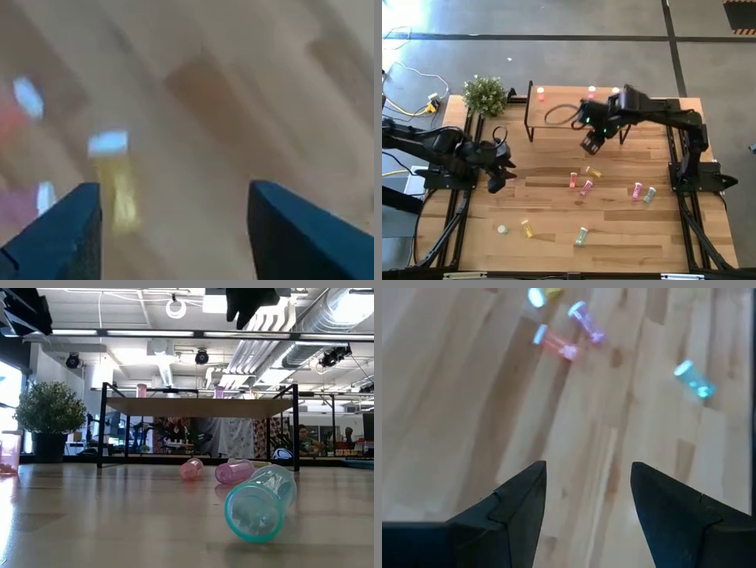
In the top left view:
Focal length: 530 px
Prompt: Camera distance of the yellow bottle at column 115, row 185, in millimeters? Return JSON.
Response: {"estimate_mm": 371}

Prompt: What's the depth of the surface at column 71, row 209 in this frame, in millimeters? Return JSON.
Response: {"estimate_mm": 88}

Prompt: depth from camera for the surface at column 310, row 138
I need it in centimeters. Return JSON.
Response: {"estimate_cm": 38.1}

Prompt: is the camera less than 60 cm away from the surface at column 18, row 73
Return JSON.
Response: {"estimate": true}

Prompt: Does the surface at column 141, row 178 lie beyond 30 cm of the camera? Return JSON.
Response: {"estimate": true}

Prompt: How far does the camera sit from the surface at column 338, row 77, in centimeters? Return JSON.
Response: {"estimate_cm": 37.8}

